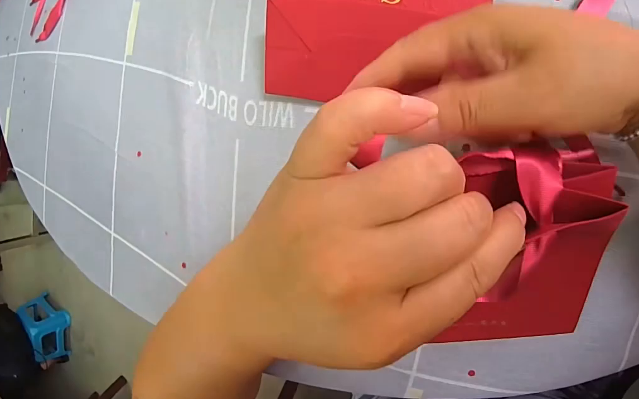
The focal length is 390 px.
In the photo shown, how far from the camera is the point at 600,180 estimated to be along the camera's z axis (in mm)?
132

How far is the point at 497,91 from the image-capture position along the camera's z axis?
0.13m

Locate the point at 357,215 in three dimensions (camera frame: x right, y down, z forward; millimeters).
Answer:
(11, 5, 113)

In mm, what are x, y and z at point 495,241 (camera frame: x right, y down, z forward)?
(61, 14, 125)

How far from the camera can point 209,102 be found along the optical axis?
297 mm

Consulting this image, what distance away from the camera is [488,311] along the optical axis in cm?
19.5

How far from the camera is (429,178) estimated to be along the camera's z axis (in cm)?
11.2

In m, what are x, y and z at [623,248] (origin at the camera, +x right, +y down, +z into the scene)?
(0.199, 0.026, 0.197)

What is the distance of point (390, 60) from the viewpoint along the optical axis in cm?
17.6

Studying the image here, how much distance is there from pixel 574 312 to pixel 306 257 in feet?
0.61

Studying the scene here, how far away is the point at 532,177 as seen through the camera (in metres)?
0.14

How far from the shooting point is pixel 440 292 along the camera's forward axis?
117 millimetres

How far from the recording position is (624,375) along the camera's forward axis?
0.32 m

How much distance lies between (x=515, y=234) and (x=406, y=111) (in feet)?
0.21
